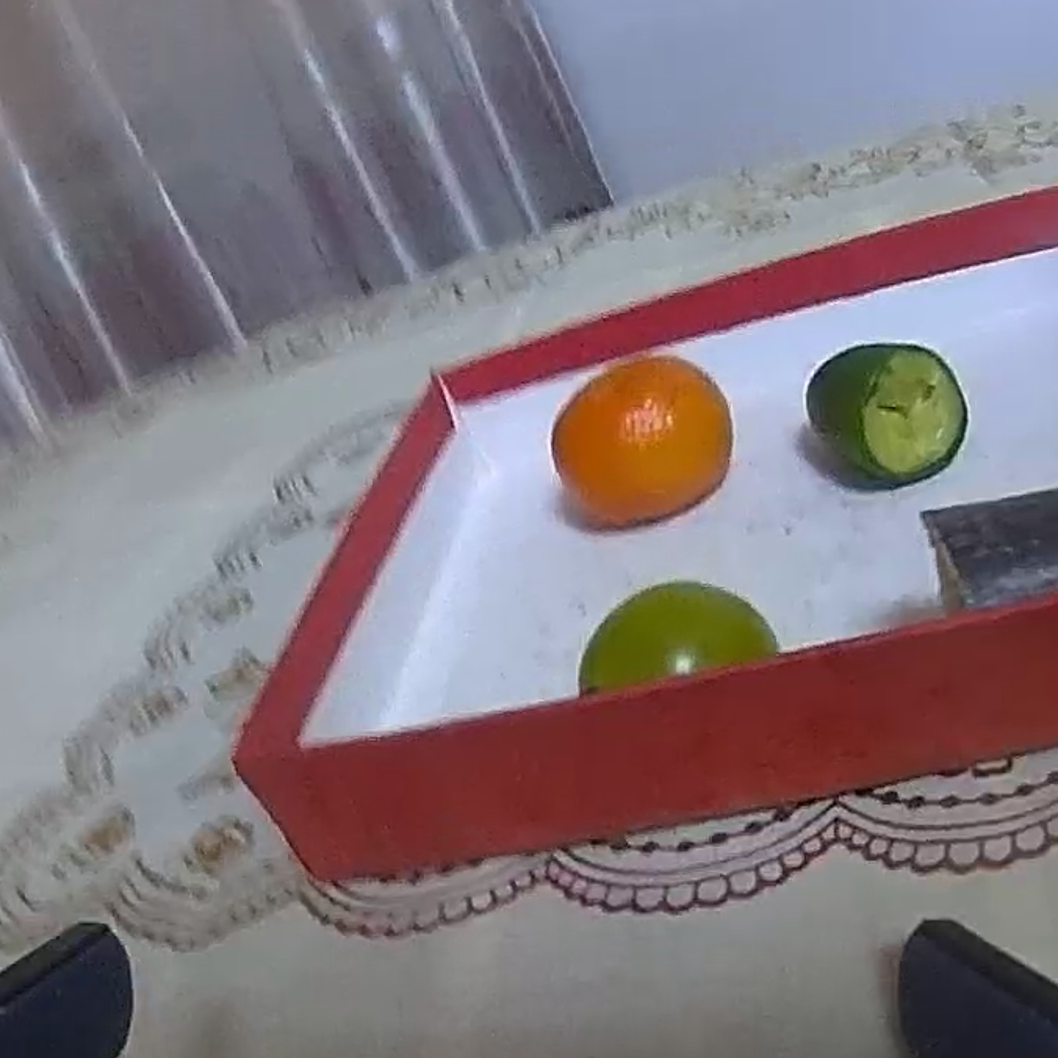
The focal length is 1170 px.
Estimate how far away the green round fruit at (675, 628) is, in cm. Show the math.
Actual size ≈ 3.0 cm
Edges: (587, 645), (758, 613)
Size in pixels = sqrt((758 - 587)^2 + (645 - 613)^2) = 174 px
Depth = focal length * actual size / size in pixels = 1170 * 3.0 / 174 = 20.2 cm
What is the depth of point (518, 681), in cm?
25.7
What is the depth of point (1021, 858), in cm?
16.5
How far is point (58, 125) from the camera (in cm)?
89.7
